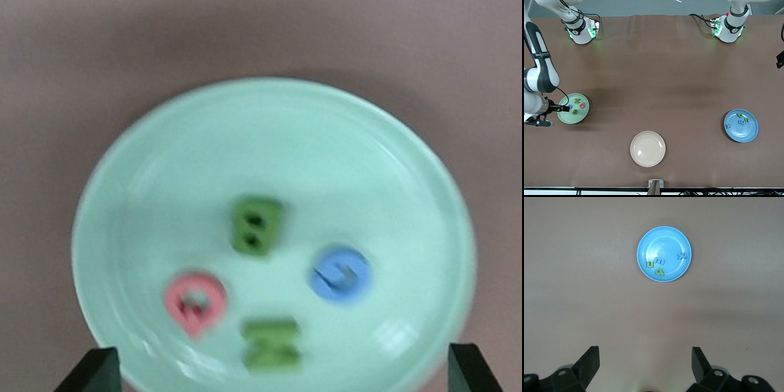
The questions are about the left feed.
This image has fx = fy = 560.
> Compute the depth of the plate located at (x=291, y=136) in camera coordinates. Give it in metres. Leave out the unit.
0.276
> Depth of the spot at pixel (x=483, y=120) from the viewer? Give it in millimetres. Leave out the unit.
269
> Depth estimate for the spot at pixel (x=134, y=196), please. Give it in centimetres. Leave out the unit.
29.0
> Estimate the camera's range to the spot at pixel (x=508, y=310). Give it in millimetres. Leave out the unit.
308
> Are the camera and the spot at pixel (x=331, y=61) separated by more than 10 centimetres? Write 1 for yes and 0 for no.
1
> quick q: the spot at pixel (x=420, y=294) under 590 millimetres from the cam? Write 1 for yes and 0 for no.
1
